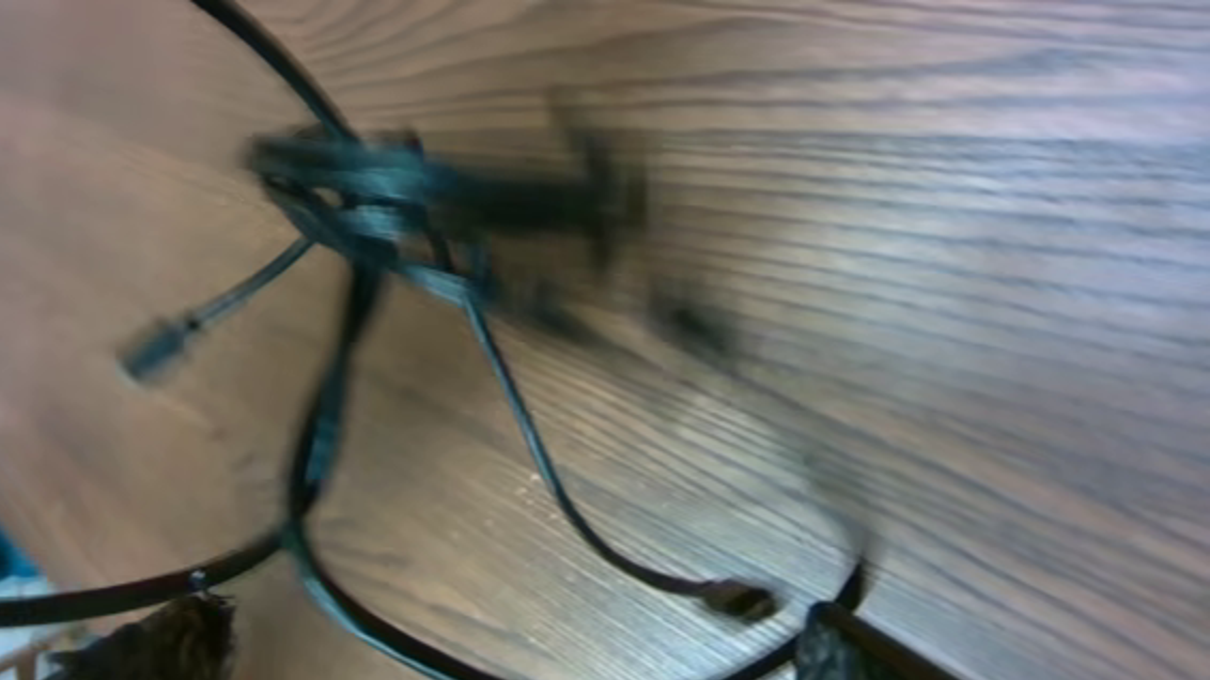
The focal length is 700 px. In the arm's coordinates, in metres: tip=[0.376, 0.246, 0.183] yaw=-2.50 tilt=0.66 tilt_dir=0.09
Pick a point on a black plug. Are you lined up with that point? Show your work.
Black plug: at (736, 599)
Where the gripper would land if it went straight down: (808, 436)
Gap right in the image: about -0.024 m
Gap up in the image: about -0.068 m
Image right, in the arm's axes = (cos(yaw), sin(yaw)) = (cos(-2.50), sin(-2.50)) = (-0.801, -0.598)
Image up, in the arm's axes = (-sin(yaw), cos(yaw)) = (0.598, -0.801)
Move = gap right * image right + gap up * image up = -0.024 * (-0.801, -0.598) + (-0.068) * (0.598, -0.801) = (-0.021, 0.069) m
Goal = tip + move = (0.376, 0.246) + (-0.021, 0.069) = (0.355, 0.315) m
Length of the move = sqrt((-0.021)^2 + 0.069^2) = 0.072 m
Lined up (within 0.02 m)? 0.072 >= 0.02, so no
